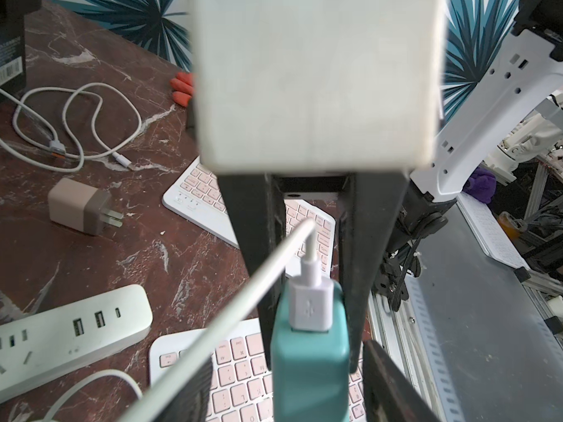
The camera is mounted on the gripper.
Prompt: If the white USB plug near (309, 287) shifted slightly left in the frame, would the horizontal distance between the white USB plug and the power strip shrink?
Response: yes

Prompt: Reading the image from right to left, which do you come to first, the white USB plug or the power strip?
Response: the white USB plug

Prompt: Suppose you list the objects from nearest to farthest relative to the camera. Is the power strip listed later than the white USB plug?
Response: yes

